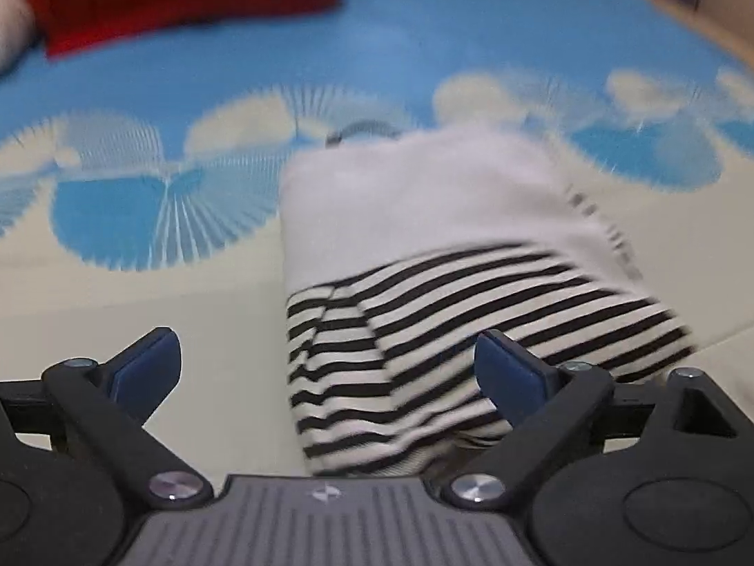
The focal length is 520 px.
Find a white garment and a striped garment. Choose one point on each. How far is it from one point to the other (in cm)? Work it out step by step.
White garment: pixel (359, 208), depth ≈ 36.4 cm
Striped garment: pixel (382, 385), depth ≈ 26.5 cm
Gap in the image plane ≈ 9.7 cm
Depth gap = 36.4 − 26.5 = 9.9 cm
Straight-line distance = √(gap in the image plane² + depth gap²) = √(9.7² + 9.9²) = 13.9 cm
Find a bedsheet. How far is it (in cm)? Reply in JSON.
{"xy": [36, 217], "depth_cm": 47.2}
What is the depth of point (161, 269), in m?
0.42
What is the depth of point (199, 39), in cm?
82.1
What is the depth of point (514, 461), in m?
0.07
